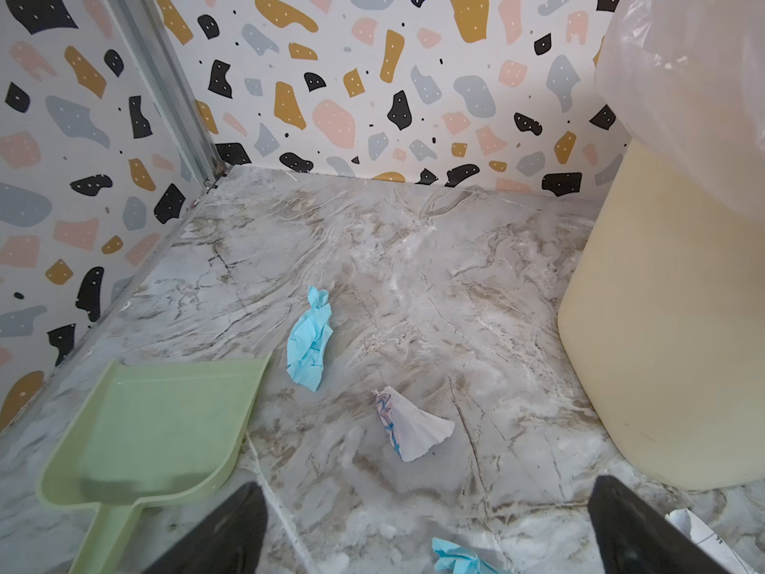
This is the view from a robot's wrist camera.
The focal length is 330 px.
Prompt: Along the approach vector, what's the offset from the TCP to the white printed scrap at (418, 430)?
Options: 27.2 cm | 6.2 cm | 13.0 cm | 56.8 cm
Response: 13.0 cm

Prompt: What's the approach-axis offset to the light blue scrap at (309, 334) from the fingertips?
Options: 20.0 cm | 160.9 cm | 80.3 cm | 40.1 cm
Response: 20.0 cm

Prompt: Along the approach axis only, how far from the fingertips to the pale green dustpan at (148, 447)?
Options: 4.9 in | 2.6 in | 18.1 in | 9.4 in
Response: 4.9 in

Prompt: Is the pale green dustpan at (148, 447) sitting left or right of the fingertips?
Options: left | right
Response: left

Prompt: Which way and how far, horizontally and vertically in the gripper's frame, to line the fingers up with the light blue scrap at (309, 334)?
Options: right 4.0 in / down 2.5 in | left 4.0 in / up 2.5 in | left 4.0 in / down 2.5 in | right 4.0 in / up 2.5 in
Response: left 4.0 in / down 2.5 in

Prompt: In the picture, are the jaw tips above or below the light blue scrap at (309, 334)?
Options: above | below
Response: below

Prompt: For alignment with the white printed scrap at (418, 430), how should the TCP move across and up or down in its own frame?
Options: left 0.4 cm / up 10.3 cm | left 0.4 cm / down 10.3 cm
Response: left 0.4 cm / down 10.3 cm

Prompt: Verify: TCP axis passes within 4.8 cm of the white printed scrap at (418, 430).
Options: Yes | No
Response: No

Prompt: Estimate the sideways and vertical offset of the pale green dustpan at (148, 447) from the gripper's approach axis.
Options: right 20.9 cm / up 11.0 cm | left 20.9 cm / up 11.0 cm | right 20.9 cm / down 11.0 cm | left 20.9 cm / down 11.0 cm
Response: left 20.9 cm / down 11.0 cm

